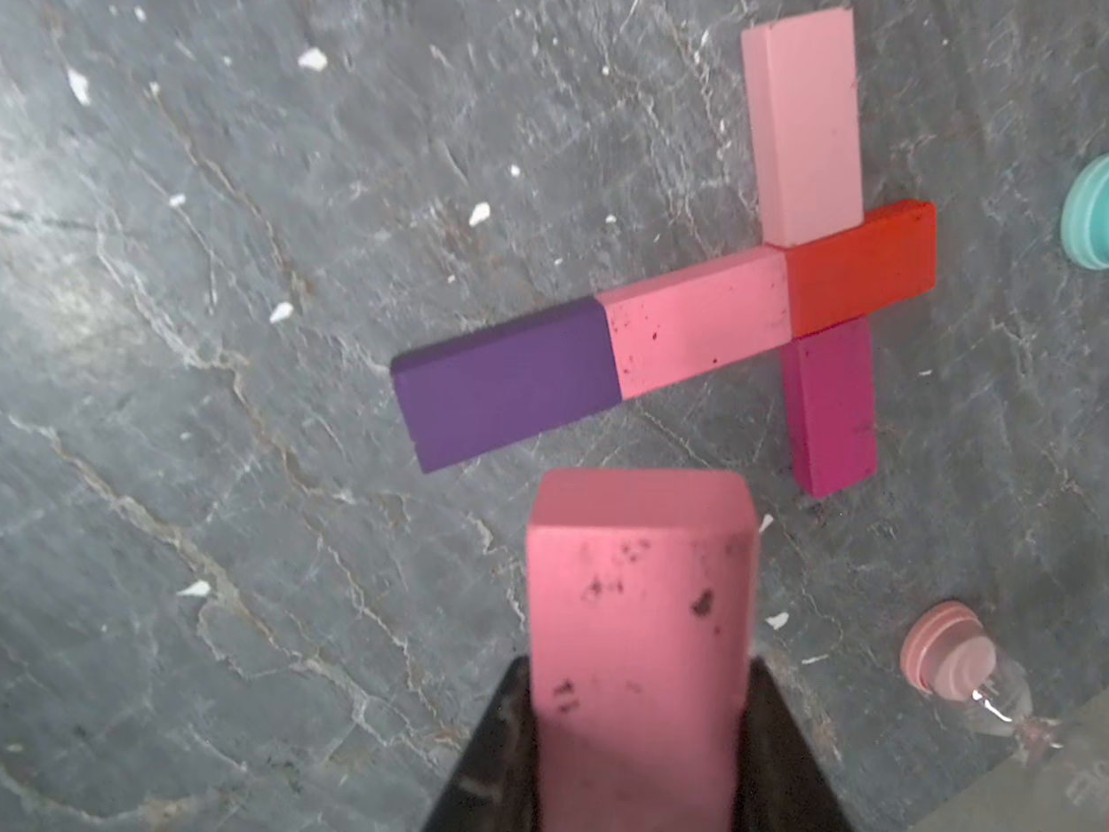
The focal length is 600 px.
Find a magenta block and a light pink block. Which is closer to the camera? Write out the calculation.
Magenta block: at (833, 404), depth ≈ 20.9 cm
Light pink block: at (806, 135), depth ≈ 17.7 cm
Depths: 17.7 < 20.9
Closer to the camera: light pink block
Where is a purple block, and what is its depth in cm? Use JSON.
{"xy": [504, 387], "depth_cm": 16.6}
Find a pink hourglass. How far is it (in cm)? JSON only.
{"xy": [1049, 734], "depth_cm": 23.4}
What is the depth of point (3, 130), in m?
0.129
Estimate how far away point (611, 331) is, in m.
0.172
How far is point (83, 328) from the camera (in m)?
0.143
